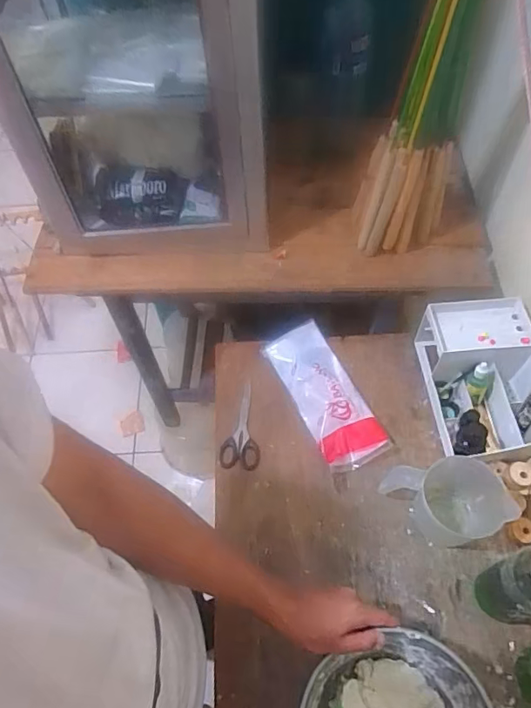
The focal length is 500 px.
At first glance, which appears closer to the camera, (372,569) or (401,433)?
(372,569)

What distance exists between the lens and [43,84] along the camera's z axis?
683 millimetres

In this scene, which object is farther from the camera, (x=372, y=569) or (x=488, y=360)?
(x=488, y=360)

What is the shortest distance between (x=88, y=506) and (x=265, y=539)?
13.72 inches

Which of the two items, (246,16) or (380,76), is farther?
(380,76)

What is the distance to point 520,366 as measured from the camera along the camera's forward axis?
751mm

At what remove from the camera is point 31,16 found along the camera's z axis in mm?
826

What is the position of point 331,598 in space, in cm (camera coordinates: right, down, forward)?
(6.9, 25.7, 51.8)

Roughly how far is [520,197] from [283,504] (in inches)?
25.86

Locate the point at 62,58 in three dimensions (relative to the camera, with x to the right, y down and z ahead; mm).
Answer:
(-272, -395, 685)

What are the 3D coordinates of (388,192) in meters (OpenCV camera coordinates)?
(0.186, -0.243, 0.771)

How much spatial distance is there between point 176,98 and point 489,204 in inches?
23.14

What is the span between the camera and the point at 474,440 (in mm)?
691

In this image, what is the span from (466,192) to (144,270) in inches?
23.57

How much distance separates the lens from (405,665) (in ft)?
1.92

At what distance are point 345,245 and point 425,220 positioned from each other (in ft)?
0.45

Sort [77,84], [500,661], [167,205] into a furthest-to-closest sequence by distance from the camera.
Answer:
[167,205] > [77,84] > [500,661]

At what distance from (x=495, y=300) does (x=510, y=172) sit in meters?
0.26

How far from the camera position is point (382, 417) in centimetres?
79.0

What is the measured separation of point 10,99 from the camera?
25.88 inches

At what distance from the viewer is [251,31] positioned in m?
0.68

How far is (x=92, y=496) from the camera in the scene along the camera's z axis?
1.345 ft

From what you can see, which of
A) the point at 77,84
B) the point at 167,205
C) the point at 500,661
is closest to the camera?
the point at 500,661
